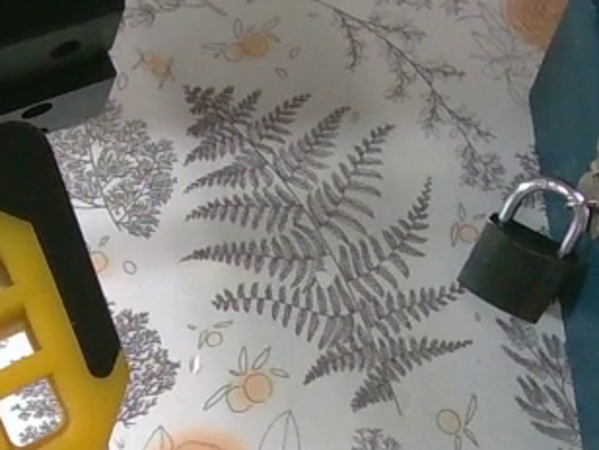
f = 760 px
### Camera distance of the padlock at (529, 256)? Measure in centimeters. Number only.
26.4

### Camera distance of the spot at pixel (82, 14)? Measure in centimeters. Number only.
12.8

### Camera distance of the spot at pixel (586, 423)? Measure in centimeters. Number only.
25.8

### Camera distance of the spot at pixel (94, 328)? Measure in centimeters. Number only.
10.8

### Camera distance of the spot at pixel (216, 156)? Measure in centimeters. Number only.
31.6

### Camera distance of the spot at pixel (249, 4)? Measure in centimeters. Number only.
35.4

